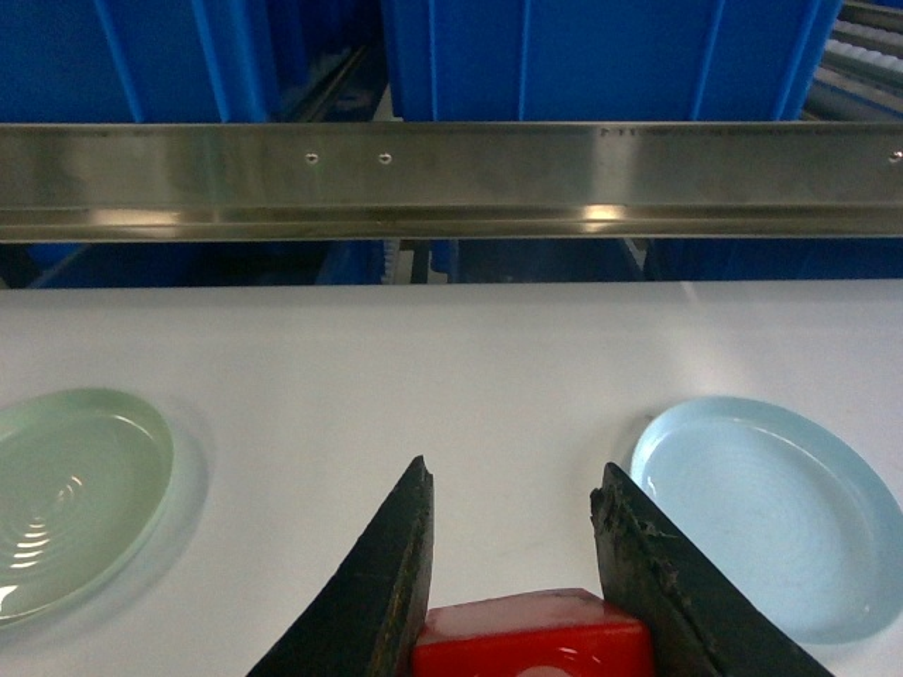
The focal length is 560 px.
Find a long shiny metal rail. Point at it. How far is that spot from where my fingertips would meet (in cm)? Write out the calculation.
Where the fingertips would meet: pixel (512, 476), depth ~ 10.1 cm
Long shiny metal rail: pixel (452, 181), depth ~ 42.8 cm
Ahead = object depth - fingertip depth = 42.8 - 10.1 = 32.7 cm
Right of the fingertips ~ -1.7 cm
Down from the fingertips ~ -15.1 cm
Total distance = sqrt(ahead**2 + right**2 + down**2) = sqrt(32.7**2 + (-1.7)**2 + (-15.1)**2) = 36.1 cm
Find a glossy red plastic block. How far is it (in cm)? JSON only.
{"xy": [534, 638], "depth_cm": 7.1}
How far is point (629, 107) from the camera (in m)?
0.40
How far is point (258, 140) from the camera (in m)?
0.41
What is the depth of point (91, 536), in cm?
37.8
